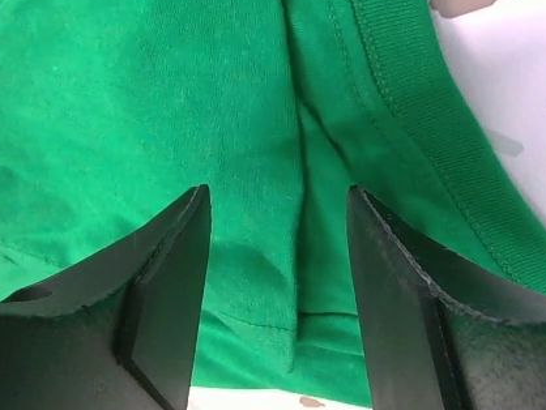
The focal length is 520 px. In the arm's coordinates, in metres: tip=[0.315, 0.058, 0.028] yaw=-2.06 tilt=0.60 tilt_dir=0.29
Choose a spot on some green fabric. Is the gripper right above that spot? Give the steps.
Green fabric: at (116, 11)
Where the gripper would land: (292, 180)
Gap right in the picture ~ -0.052 m
Gap up in the picture ~ 0.049 m
Picture right, in the arm's axes = (cos(yaw), sin(yaw)) = (cos(-2.06), sin(-2.06)) = (-0.470, -0.883)
Picture up, in the arm's axes = (-sin(yaw), cos(yaw)) = (0.883, -0.470)
Move = gap right * picture right + gap up * picture up = -0.052 * (-0.470, -0.883) + 0.049 * (0.883, -0.470) = (0.068, 0.023) m
Target = tip + move = (0.315, 0.058) + (0.068, 0.023) = (0.383, 0.081) m
Length of the move = sqrt(0.068**2 + 0.023**2) = 0.072 m
Lined up (within 0.02 m)? 0.072 >= 0.02, so no
